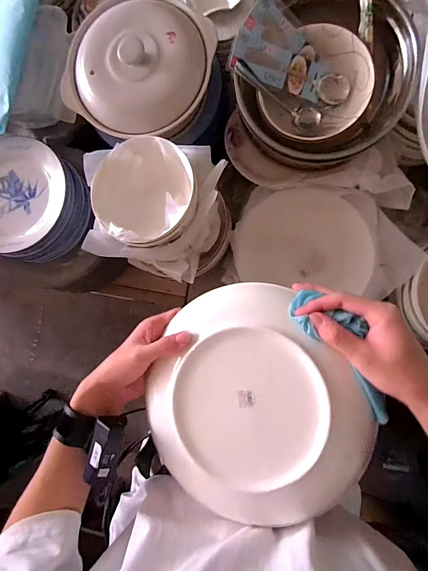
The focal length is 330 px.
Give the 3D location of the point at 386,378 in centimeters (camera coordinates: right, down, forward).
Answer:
(15.6, 8.4, 29.5)

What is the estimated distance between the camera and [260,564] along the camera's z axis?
29.2 cm

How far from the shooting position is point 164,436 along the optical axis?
362 millimetres

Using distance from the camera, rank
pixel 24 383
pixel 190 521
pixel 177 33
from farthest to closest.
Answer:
pixel 24 383
pixel 177 33
pixel 190 521

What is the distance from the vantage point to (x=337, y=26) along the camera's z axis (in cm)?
49.8

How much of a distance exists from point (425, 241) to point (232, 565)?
678mm

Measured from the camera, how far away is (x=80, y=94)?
21.26 inches

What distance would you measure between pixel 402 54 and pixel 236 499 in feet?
2.089

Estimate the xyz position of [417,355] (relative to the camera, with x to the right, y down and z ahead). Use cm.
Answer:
(17.9, 6.2, 28.7)

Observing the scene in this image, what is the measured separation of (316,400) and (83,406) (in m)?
0.257

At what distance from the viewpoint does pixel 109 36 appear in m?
0.500

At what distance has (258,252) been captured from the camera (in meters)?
0.630

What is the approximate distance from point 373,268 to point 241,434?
0.409 m

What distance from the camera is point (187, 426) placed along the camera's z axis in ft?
1.142

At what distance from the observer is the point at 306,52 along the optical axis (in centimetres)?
51.2

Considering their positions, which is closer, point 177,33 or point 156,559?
point 156,559

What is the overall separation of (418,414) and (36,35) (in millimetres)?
812

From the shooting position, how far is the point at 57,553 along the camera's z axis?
32.8cm

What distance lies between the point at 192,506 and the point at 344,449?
0.184 meters

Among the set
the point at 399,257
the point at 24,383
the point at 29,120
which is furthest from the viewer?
the point at 24,383

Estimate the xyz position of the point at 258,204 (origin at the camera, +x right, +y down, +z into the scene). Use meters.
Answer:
(0.084, -0.152, 0.614)

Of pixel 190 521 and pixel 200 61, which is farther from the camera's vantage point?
pixel 200 61

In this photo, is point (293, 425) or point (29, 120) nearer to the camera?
point (293, 425)
